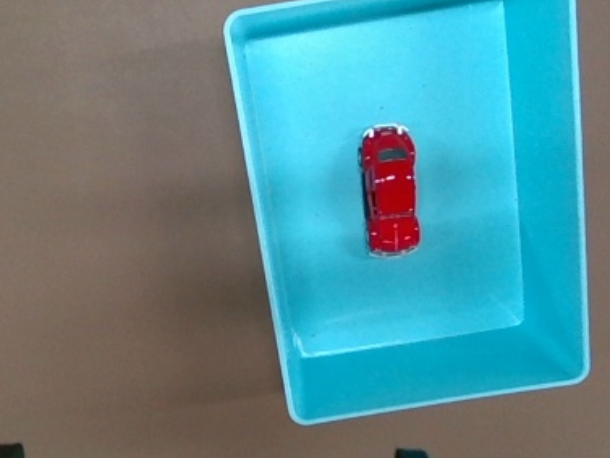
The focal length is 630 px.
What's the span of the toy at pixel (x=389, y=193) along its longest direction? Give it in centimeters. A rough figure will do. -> Around 11 centimeters, longest side.
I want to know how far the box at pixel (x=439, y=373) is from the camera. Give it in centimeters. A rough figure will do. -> About 53 centimeters from the camera.
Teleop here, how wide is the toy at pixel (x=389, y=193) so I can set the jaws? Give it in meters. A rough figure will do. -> roughly 0.04 meters
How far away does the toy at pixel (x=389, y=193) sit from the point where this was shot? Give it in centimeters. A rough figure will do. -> Depth: 52 centimeters.
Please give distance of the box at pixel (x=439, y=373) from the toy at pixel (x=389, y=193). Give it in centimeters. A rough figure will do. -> Estimated: 16 centimeters.
